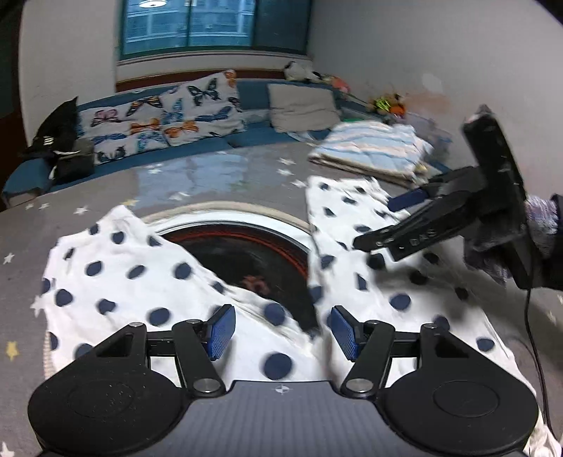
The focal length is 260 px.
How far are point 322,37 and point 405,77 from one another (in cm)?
122.1

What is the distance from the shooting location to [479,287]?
25.1 centimetres

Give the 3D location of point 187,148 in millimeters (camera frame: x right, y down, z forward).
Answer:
(-575, -588, 1401)

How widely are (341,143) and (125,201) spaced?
16.47 inches

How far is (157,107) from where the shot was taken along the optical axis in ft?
4.558

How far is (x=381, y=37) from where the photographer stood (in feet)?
5.330

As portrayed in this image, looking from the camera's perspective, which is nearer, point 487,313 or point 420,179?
point 487,313

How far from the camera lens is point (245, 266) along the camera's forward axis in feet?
0.846

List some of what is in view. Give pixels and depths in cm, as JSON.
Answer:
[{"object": "round dark mat", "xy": [246, 260], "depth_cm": 26.4}, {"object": "polka-dot shorts", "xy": [116, 281], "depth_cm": 21.4}]

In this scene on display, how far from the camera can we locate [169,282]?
224 mm

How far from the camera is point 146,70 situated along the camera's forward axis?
5.500ft

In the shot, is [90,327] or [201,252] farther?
[201,252]

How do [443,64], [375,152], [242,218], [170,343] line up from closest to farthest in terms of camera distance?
[170,343]
[242,218]
[375,152]
[443,64]

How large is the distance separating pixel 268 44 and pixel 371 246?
2992 millimetres

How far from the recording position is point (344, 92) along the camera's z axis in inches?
83.64

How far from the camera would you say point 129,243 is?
0.845ft

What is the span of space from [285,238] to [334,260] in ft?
0.251

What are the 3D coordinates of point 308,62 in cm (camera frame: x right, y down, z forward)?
(27.7, -210.7, 243.1)
